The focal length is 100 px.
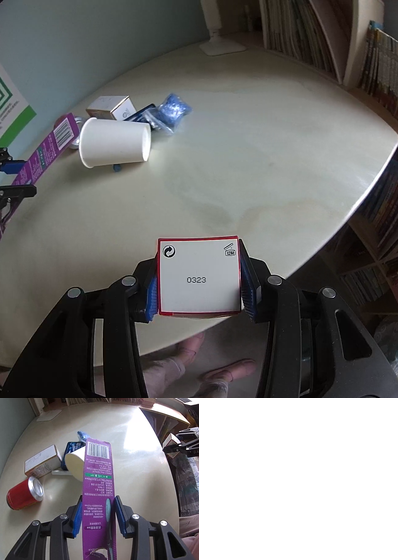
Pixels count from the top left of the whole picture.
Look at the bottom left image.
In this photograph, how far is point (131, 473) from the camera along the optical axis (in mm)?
250

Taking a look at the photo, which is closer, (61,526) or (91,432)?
(61,526)

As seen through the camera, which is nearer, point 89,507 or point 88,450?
point 89,507

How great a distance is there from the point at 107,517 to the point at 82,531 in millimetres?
31

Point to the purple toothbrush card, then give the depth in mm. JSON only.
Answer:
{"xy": [98, 488], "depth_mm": 109}

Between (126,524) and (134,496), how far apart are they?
16.5 centimetres

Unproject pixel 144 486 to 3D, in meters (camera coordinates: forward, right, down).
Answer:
(0.232, 0.118, 0.021)

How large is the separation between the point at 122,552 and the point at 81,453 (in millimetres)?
239

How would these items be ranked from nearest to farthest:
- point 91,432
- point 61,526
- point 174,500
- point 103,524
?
point 61,526, point 103,524, point 174,500, point 91,432

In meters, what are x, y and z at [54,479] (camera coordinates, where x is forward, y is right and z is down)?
(0.253, -0.128, 0.003)

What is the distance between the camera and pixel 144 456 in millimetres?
273

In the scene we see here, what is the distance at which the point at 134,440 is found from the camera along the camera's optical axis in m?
0.303

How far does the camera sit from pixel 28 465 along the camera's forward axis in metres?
0.220

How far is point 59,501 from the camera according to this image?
0.227 m

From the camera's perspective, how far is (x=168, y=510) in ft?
0.657

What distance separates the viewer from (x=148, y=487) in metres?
0.230

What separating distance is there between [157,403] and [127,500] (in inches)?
35.48

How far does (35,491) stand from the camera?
0.201 meters
